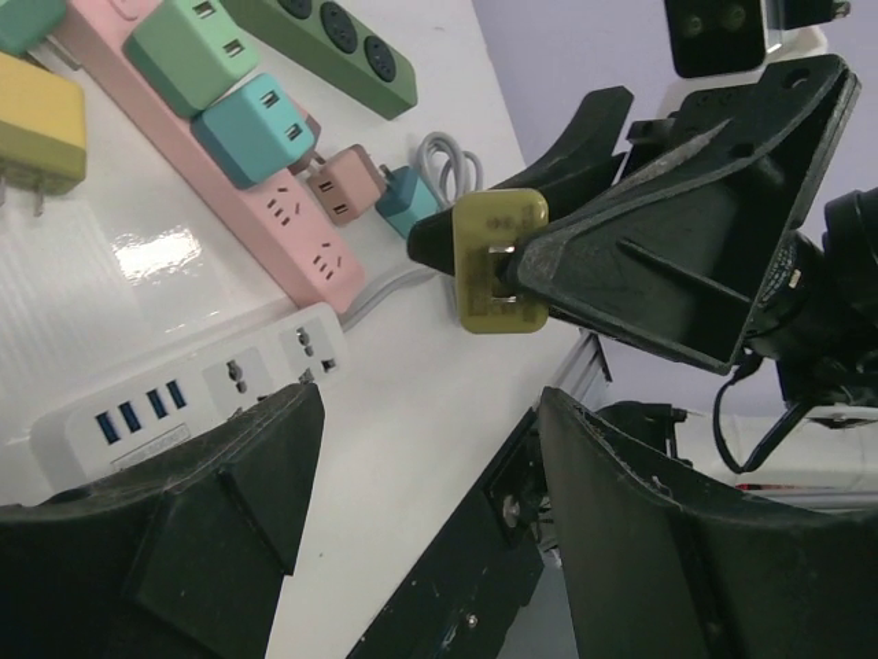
To put the white power strip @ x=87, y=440 at the image centre by turning the camera, should the camera turn left or right?
left
With the camera turned upside down around its lens axis, which side of the teal plug @ x=254, y=133 would the yellow plug @ x=44, y=157 be on, left or right?
right
If the yellow plug @ x=44, y=157 were nudged slightly to the right in the image, would the gap between it and the teal plug @ x=254, y=133 in the photo shrink?
yes
To centre the white power strip in the shot, which way should the camera pan, right or left?
left
